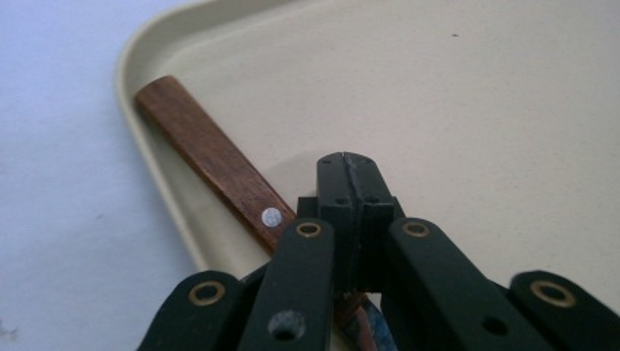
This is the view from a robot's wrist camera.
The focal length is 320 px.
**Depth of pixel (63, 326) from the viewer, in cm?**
9.1 cm from the camera.

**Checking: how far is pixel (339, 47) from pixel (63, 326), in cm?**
It's about 13.9 cm.

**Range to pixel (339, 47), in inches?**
It's about 5.4 in away.

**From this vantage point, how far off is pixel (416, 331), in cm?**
About 6.3 cm.

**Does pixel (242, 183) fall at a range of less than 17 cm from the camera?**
yes

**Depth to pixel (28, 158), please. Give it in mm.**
It's 106 mm away.

